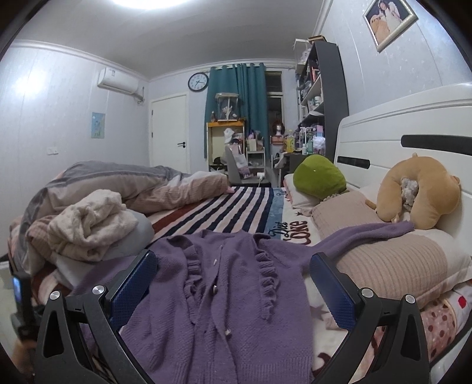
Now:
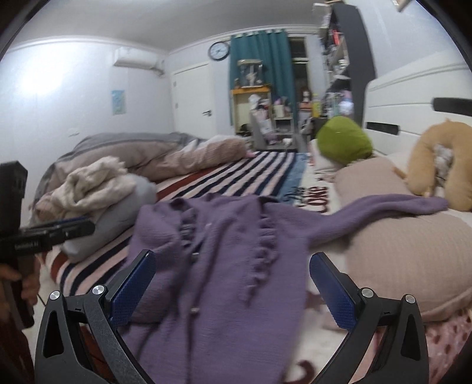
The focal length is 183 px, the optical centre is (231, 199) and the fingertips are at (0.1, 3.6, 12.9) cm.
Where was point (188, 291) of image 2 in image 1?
[218, 318]
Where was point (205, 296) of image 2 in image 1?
[233, 320]
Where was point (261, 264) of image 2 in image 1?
[272, 290]
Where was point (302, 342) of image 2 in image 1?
[316, 341]
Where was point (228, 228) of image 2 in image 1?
[234, 263]
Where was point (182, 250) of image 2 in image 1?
[197, 283]
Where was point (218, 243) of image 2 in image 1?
[229, 276]
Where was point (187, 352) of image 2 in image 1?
[234, 366]
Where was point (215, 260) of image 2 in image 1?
[230, 291]
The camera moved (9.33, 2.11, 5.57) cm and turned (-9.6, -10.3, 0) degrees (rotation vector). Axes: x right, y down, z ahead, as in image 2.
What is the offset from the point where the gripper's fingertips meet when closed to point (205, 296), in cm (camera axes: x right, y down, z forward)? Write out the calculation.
In image 1: (233, 320)
Lens distortion: large, but it mostly cancels out here
Corrected for the turn = (233, 320) rotated by (9.6, 10.3, 0) degrees = (265, 282)
Shift in x = 265 - 205 = 60 px
Pixels from centre = 265 - 231 = 34 px
Depth = (focal length * move right - pixels from centre * move ahead) / shift = (183 * 9.33 - 34 * 5.57) / 60 = (1707.39 - 189.38) / 60 = 1518.01 / 60 = 25.3 cm
Right of the camera: about -4.1 cm
Down from the camera: about 15.0 cm
From the fingertips = (right, down, depth) - fingertips = (-4.1, 15.0, 25.3) - (0.1, 3.6, 12.9) = (-4.2, 11.4, 12.4) cm
Between the fingers? no
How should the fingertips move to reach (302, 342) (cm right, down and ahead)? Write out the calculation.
In image 1: (316, 341)
Lens distortion: too large to triangulate
Estimated depth: about 17.3 cm
Right of the camera: about 9.4 cm
Down from the camera: about 18.8 cm
From the fingertips = (right, down, depth) - fingertips = (9.4, 18.8, 17.3) - (0.1, 3.6, 12.9) = (9.3, 15.2, 4.4) cm
Between the fingers? no
